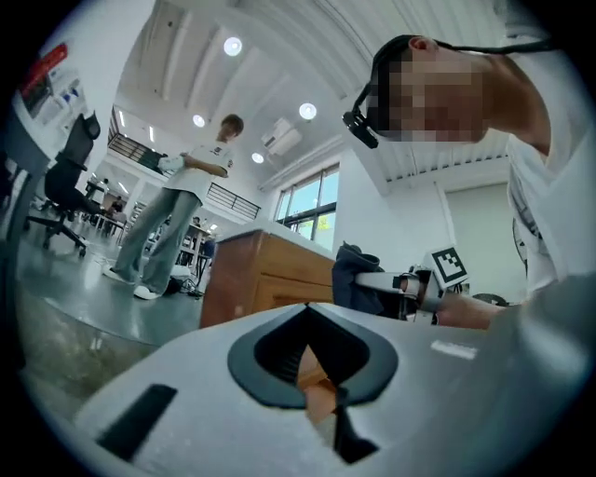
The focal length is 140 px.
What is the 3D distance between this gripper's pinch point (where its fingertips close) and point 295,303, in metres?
0.189

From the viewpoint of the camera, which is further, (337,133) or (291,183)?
(291,183)

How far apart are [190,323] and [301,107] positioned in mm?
5194

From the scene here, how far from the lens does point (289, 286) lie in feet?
0.886

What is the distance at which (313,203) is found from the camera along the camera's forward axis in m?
4.873

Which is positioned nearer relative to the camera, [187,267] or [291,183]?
[187,267]

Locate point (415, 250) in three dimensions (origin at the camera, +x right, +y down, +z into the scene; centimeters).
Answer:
(195.1, 23.8, 200.4)

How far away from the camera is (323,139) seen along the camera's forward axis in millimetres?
4659

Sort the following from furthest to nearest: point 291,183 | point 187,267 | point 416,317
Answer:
point 291,183
point 187,267
point 416,317

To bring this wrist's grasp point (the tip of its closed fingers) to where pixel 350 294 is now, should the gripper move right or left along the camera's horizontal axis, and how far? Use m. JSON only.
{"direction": "right", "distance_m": 0.079}

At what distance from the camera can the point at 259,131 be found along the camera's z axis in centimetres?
500.3

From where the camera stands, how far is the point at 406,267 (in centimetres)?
201.4

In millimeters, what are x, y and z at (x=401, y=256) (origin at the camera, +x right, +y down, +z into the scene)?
(1753, 358, 2137)

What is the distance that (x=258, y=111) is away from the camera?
4.203 m

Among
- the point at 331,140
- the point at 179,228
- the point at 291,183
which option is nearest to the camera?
the point at 179,228

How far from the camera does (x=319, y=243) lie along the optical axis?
3.966 meters

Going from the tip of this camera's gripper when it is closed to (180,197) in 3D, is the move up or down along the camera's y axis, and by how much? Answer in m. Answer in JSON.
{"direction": "up", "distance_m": 0.349}

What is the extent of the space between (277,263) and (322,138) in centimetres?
583.7

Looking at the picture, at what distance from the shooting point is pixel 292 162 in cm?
545.6

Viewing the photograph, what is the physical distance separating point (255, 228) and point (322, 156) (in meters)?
5.526

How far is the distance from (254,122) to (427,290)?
22.425ft

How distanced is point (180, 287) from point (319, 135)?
581.1 cm

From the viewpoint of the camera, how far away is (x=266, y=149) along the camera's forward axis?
18.498 ft

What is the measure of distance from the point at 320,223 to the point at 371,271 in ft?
13.443

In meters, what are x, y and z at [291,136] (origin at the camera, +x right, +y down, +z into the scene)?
(-0.392, -3.737, 4.593)

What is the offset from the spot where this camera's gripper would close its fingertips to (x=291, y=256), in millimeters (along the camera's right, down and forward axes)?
(-27, -12, 172)
